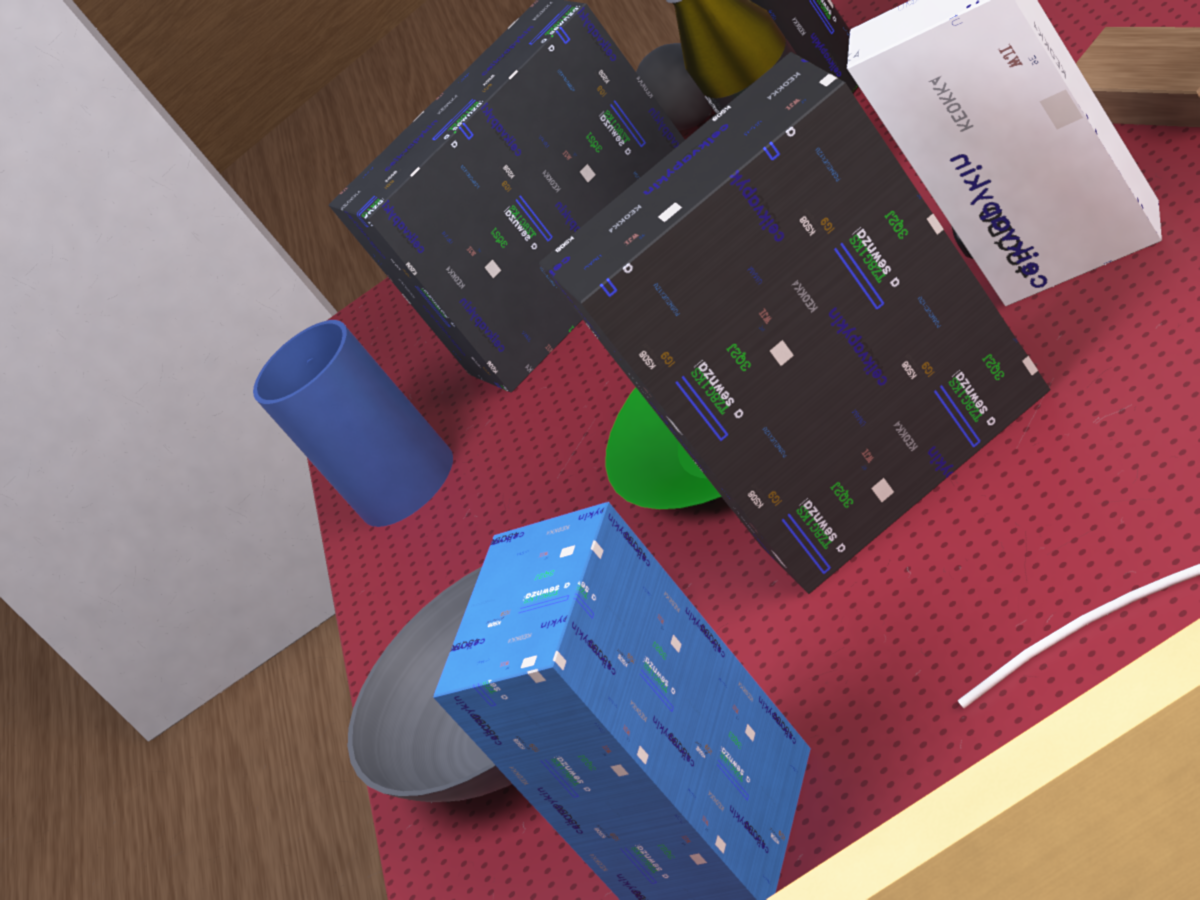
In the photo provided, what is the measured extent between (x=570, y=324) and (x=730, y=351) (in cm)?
40.2

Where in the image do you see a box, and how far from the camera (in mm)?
(1005, 139), 1287 mm

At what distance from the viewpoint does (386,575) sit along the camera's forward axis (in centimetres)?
152.3

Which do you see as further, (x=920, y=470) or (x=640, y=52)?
(x=640, y=52)

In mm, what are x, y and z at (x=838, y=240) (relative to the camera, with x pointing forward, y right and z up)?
(1207, 111, 98)

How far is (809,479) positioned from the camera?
125.1 cm

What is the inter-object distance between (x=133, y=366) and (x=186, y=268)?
14.1 centimetres

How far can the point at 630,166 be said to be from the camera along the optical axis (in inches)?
62.94

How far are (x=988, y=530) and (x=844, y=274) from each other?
141mm

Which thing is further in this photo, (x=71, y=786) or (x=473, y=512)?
(x=71, y=786)

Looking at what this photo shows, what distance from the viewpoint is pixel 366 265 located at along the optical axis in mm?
3965

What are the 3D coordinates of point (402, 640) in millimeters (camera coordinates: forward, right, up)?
(1379, -105, -102)

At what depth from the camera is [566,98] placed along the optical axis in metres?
1.566

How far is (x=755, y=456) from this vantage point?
123.5 cm

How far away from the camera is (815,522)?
4.137ft

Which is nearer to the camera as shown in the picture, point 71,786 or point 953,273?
point 953,273

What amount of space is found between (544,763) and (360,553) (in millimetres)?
489

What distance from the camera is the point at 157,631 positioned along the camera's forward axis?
3234 millimetres
